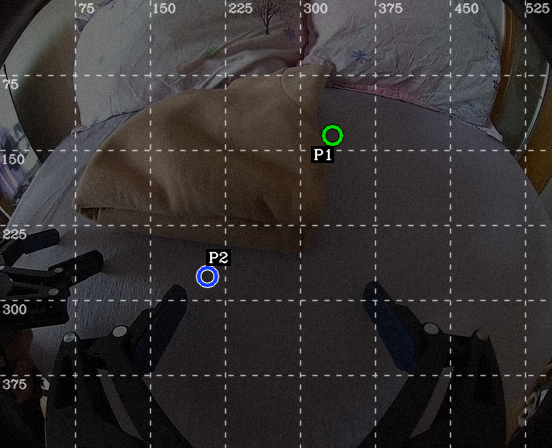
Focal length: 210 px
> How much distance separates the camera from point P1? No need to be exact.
21 centimetres
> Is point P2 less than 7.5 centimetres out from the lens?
no
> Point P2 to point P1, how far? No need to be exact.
19 centimetres
